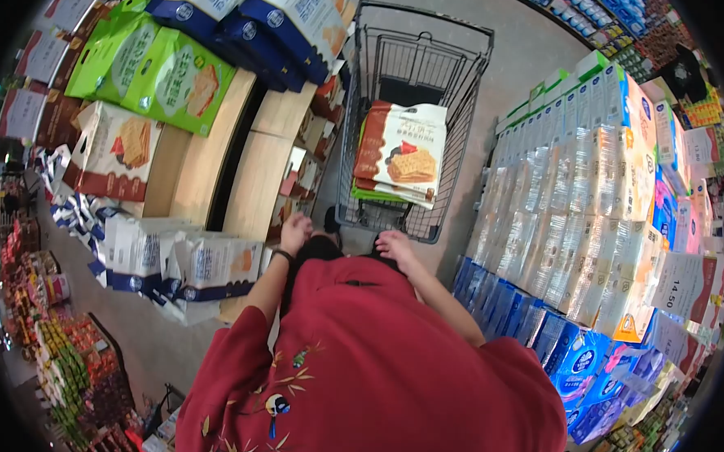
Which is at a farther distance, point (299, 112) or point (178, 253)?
point (299, 112)

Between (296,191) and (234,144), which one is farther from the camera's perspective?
(296,191)

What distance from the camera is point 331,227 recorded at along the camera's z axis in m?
1.482

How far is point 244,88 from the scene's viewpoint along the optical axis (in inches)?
28.49

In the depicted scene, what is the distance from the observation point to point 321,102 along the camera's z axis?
1.048 m

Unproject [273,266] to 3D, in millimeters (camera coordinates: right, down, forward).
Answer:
(-202, 93, 546)

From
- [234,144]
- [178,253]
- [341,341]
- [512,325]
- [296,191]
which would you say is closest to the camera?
[341,341]

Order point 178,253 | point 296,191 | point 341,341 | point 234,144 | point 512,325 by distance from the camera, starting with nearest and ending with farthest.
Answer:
point 341,341 → point 178,253 → point 512,325 → point 234,144 → point 296,191

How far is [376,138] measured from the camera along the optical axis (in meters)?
0.813

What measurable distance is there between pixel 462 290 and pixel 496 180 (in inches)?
25.36

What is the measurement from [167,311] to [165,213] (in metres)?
0.375

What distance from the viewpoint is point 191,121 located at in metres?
0.639

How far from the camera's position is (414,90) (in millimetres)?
1058

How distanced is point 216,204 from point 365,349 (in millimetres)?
783

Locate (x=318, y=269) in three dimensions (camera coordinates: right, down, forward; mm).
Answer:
(-102, 101, 576)

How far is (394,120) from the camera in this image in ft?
2.729

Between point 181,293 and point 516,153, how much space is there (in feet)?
5.272

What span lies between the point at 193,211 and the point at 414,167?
780 millimetres

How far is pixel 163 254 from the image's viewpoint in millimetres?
554

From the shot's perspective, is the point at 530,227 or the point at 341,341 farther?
the point at 530,227

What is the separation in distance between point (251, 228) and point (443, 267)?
1.187 meters

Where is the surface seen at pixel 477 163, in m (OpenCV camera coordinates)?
(0.793, -0.427, 1.570)

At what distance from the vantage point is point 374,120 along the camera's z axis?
2.675 ft
